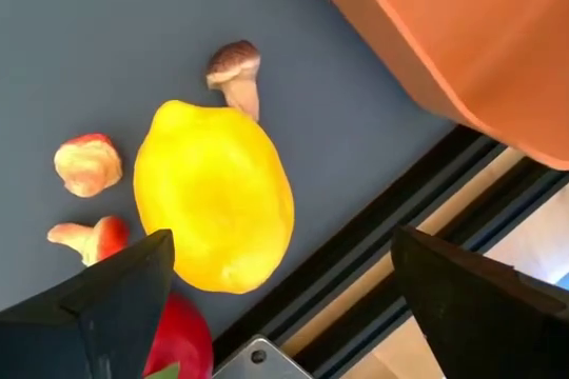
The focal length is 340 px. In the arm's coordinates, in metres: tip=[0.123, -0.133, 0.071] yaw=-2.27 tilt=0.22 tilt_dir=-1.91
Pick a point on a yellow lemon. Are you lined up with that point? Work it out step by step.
Yellow lemon: pixel (214, 195)
Where the gripper would land: (259, 218)
Offset right in the picture ≈ -0.017 m
Offset up in the picture ≈ 0.009 m
Picture right, in the arm's axes = (cos(yaw), sin(yaw)) = (cos(-2.27), sin(-2.27)) = (-0.644, -0.765)
Picture up, in the arm's axes = (-sin(yaw), cos(yaw)) = (0.765, -0.644)
Move = offset right × picture right + offset up × picture up = -0.017 × (-0.644, -0.765) + 0.009 × (0.765, -0.644) = (0.018, 0.007) m
Goal = tip + move = (0.123, -0.133) + (0.018, 0.007) = (0.141, -0.126) m
Length of the move = √(0.018² + 0.007²) = 0.019 m
Lined up (within 0.02 m)? 0.019 < 0.02, so yes
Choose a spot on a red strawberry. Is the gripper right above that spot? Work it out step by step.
Red strawberry: pixel (176, 337)
Where the gripper would land: (259, 218)
Offset right in the picture ≈ -0.035 m
Offset up in the picture ≈ -0.058 m
Picture right, in the arm's axes = (cos(yaw), sin(yaw)) = (cos(-2.27), sin(-2.27)) = (-0.644, -0.765)
Picture up, in the arm's axes = (-sin(yaw), cos(yaw)) = (0.765, -0.644)
Move = offset right × picture right + offset up × picture up = -0.035 × (-0.644, -0.765) + (-0.058) × (0.765, -0.644) = (-0.022, 0.064) m
Goal = tip + move = (0.123, -0.133) + (-0.022, 0.064) = (0.101, -0.069) m
Length of the move = √((-0.022)² + 0.064²) = 0.068 m
Lined up (within 0.02 m)? 0.068 ≥ 0.02, so no
